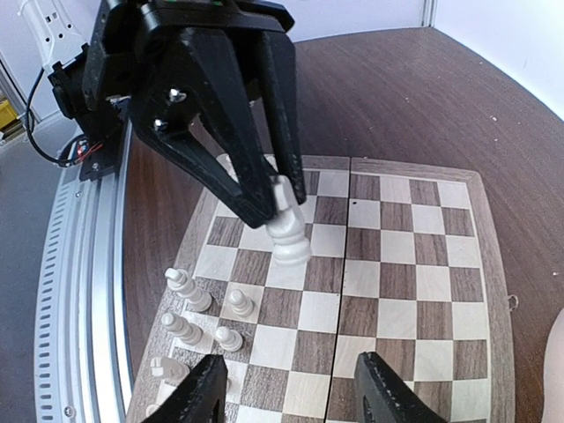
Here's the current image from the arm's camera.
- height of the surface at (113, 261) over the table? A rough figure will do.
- 0 cm
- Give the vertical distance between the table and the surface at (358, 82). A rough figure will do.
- 0 cm
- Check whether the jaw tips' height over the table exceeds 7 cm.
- Yes
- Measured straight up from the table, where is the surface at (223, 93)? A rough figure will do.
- 19 cm
